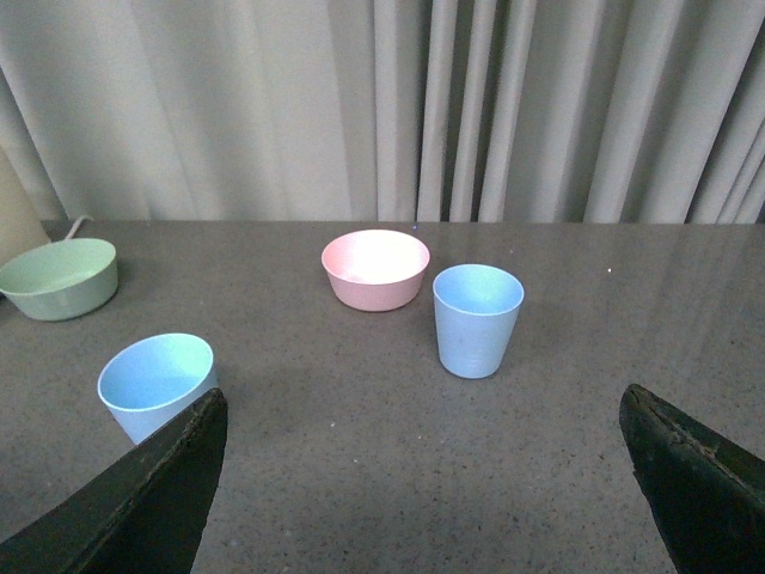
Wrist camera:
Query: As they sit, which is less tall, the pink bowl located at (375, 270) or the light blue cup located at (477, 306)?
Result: the pink bowl
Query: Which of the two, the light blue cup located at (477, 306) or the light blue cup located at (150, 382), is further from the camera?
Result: the light blue cup located at (477, 306)
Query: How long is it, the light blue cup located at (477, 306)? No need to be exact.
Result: ~4 inches
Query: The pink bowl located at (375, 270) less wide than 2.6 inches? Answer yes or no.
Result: no
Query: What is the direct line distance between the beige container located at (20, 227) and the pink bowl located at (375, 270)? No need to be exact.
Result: ~18 inches
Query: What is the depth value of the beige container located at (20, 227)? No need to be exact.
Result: ~23 inches
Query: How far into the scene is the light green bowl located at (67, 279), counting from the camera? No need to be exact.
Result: ~23 inches
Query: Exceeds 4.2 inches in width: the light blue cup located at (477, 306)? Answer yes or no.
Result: no
